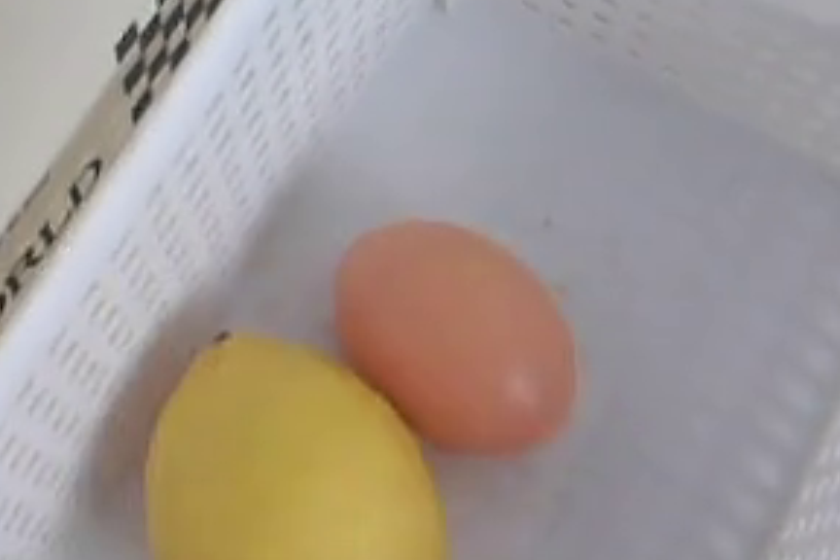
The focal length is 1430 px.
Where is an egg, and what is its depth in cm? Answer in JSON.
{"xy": [450, 325], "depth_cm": 28.1}
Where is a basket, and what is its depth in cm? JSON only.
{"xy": [806, 132], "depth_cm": 31.7}
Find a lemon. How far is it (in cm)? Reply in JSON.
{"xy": [296, 500], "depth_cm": 25.6}
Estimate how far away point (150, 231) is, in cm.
25.3
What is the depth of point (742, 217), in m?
0.323
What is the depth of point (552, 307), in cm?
29.0
